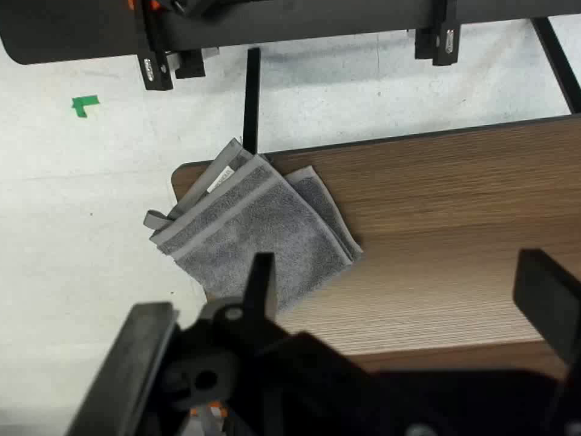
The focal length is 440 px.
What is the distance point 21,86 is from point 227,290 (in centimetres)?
97.7

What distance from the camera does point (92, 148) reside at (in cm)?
122.2

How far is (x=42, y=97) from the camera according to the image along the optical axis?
1.179 metres

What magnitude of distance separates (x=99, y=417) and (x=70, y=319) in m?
1.583

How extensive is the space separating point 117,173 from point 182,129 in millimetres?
229

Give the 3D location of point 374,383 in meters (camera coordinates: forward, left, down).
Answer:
(0.084, -0.016, 0.032)

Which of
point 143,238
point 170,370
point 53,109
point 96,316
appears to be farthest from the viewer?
point 96,316

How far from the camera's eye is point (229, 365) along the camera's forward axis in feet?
0.365

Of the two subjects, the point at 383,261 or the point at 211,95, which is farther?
the point at 211,95

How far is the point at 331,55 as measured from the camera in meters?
1.075

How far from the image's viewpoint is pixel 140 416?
0.083 metres

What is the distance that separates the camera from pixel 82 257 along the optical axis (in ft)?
4.528

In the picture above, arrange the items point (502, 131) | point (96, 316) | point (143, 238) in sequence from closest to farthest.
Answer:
point (502, 131) → point (143, 238) → point (96, 316)

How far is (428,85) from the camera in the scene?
1.077 m

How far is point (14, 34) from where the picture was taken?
458 mm

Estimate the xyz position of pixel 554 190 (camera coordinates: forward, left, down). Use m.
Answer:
(0.449, -0.279, -0.029)

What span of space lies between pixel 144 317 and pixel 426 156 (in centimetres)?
39.1

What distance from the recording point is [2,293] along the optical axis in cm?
147.2

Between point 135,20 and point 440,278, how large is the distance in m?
0.415

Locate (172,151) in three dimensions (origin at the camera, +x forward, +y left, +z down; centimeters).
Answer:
(120.1, 30.9, -17.5)

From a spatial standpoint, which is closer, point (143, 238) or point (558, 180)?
point (558, 180)

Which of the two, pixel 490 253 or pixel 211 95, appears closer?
pixel 490 253

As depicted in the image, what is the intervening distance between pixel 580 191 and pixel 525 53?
0.723 metres
